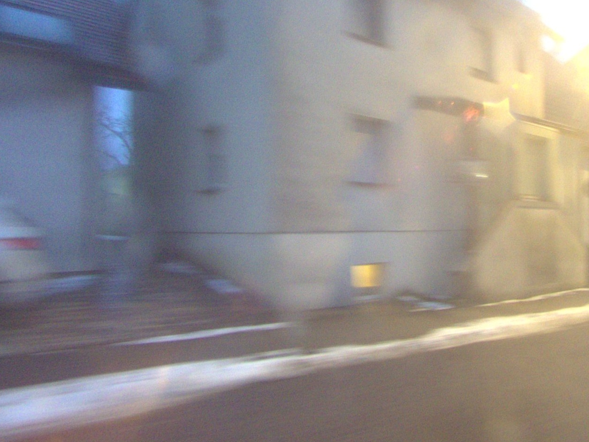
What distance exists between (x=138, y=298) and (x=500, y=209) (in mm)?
6730

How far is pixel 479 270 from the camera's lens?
8.46 meters

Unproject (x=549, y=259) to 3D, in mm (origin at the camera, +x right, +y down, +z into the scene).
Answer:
(5777, 829, 9870)

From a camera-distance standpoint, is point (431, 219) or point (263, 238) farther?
point (431, 219)

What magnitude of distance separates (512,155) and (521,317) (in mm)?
3545

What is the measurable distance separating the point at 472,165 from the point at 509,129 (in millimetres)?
1767

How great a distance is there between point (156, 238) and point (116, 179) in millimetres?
5147

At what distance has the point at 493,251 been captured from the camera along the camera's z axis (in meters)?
8.73

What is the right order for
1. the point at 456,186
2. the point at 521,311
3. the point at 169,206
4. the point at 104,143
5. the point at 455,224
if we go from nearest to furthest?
the point at 521,311
the point at 456,186
the point at 104,143
the point at 455,224
the point at 169,206

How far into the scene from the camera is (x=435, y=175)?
8.50 m

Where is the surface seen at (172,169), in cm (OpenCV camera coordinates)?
(-293, -120, 1163)

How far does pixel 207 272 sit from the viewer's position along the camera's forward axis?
31.5 feet

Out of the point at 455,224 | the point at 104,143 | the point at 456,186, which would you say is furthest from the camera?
the point at 455,224

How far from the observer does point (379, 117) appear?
29.5 feet

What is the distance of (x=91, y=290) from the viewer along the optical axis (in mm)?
9051

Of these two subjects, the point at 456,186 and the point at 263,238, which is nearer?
the point at 263,238

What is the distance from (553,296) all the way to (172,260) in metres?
8.12

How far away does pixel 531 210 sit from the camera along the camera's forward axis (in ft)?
31.2

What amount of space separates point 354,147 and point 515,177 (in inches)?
137

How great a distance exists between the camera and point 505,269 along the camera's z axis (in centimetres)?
895

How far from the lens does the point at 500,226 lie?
889 centimetres

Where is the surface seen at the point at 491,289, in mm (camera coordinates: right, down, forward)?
(3902, 1293, 8740)

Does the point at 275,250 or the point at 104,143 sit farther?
the point at 104,143
